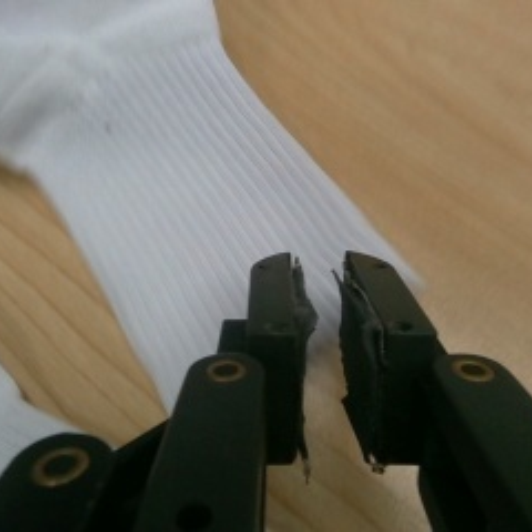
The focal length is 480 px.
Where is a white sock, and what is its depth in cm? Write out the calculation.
Pixel: (96, 89)
Endpoints: (68, 226), (252, 91)
Size in pixels = √((252 - 68)² + (226 - 91)²) = 228 px
True size ≈ 7.3 cm
Depth = focal length · true size / size in pixels = 480 · 7.3 / 228 = 15.4 cm
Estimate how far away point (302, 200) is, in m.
0.13
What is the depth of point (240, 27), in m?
0.18
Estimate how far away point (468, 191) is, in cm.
14.2
